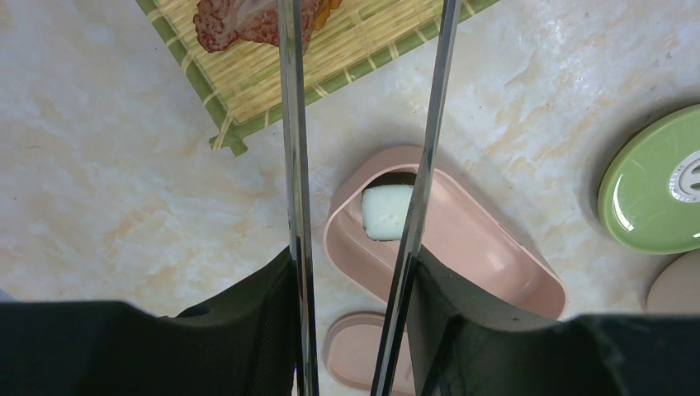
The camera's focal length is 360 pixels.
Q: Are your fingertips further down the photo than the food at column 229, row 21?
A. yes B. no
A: A
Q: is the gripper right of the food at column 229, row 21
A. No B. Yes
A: B
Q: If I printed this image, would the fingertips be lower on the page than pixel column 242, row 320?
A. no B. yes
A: A
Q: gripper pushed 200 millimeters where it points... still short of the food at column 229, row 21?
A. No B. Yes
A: A
